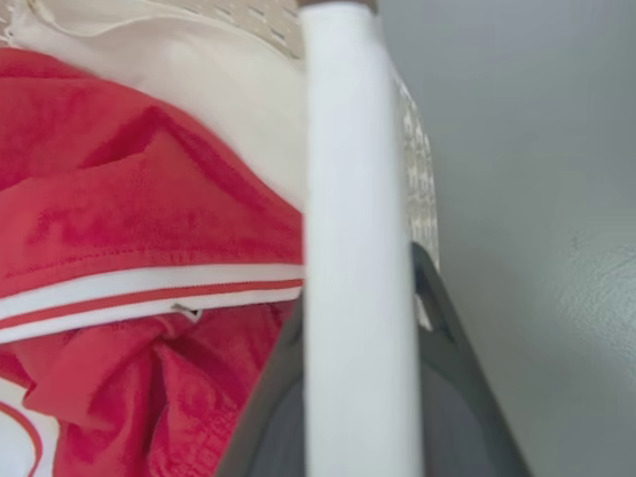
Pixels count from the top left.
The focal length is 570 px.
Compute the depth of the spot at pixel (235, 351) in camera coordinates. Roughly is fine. About 171mm
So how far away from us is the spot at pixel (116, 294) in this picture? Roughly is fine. About 148mm
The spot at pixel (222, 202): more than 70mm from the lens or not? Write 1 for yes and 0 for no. 1
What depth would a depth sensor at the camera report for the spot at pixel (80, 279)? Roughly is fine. About 146mm
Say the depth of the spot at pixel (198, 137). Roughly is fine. About 170mm
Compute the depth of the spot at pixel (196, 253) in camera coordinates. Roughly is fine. About 159mm
